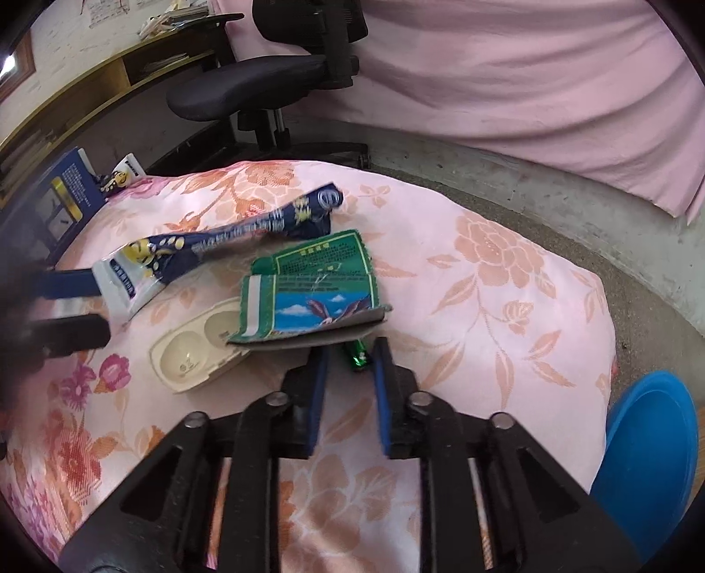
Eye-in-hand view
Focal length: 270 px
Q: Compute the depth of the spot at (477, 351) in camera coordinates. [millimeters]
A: 116
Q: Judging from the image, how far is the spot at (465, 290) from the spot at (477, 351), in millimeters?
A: 34
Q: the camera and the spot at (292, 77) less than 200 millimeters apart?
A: No
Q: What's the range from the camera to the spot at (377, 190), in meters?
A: 0.180
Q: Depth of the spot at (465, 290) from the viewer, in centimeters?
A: 13.4
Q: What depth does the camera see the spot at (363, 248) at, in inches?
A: 5.8
